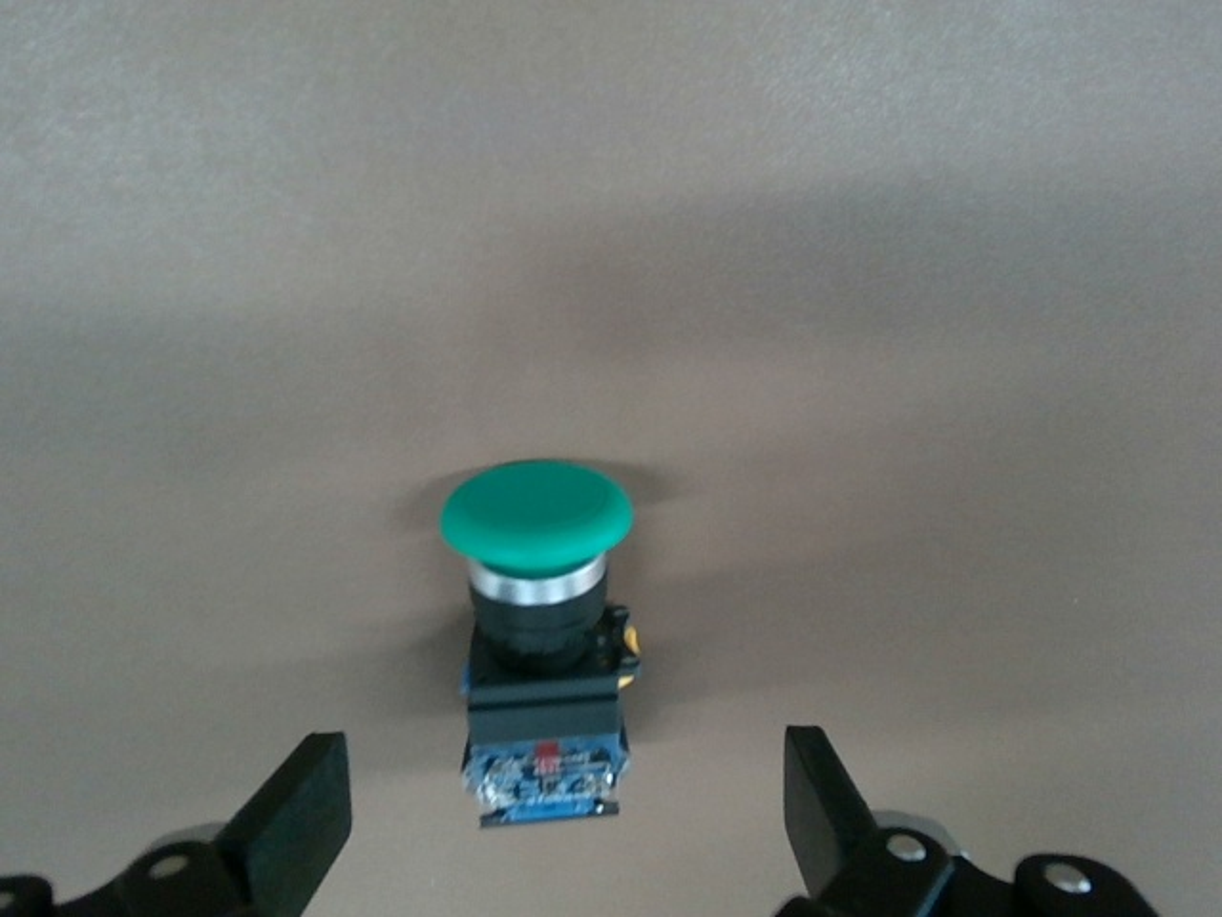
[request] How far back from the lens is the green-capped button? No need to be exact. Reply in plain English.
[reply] From where the picture was taken, the green-capped button is about 6 in away.
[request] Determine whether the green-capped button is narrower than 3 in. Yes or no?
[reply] Yes
